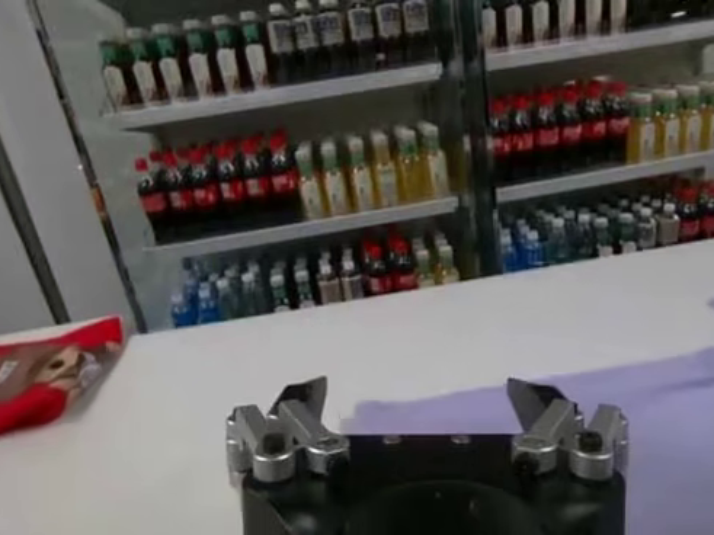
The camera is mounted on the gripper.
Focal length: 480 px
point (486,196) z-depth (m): 1.3
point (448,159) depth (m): 1.3
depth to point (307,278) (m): 1.4
